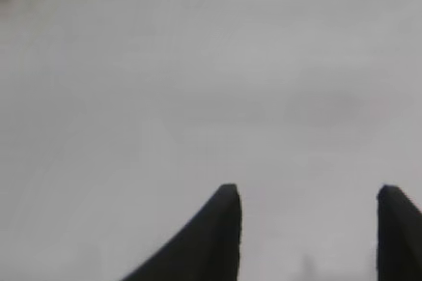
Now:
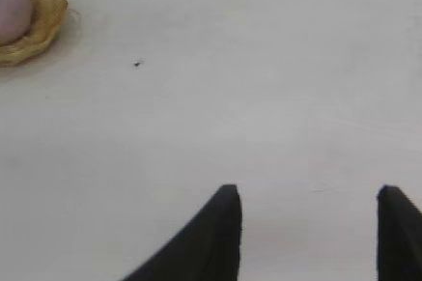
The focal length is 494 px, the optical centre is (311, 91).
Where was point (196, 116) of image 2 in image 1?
[184, 59]
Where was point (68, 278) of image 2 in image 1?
[66, 252]
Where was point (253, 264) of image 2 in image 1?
[256, 234]
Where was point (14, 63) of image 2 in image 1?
out of view
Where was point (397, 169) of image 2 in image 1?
[412, 120]
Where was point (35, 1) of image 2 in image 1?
out of view
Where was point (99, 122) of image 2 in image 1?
[77, 69]
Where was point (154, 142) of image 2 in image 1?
[141, 93]
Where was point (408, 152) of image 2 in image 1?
out of view
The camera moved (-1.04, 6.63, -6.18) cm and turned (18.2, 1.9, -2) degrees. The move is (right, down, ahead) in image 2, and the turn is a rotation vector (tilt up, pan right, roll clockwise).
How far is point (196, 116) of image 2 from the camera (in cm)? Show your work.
Match in image 1: (184, 59)
Lens distortion: small
With the camera's turn undone = (184, 59) rotated by (-18.2, -1.9, 2) degrees = (161, 214)
Disparity in y = 214 - 116 = 98 px
Pixels from centre = 214 - 91 = 123 px
Depth = (focal length · move down - pixels from centre · move ahead) / disparity = (494 · 6.63 - 123 · (-6.18)) / 98 = (3275.22 - (-760.14)) / 98 = 4035.36 / 98 = 41.2 cm
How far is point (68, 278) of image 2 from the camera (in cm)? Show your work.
Match in image 1: (66, 252)
Lens distortion: small
With the camera's turn undone = (66, 252) rotated by (-18.2, -1.9, 2) degrees = (-11, 447)
Disparity in y = 447 - 278 = 169 px
Pixels from centre = 447 - 91 = 356 px
Depth = (focal length · move down - pixels from centre · move ahead) / disparity = (494 · 6.63 - 356 · (-6.18)) / 169 = (3275.22 - (-2200.08)) / 169 = 5475.3 / 169 = 32.4 cm
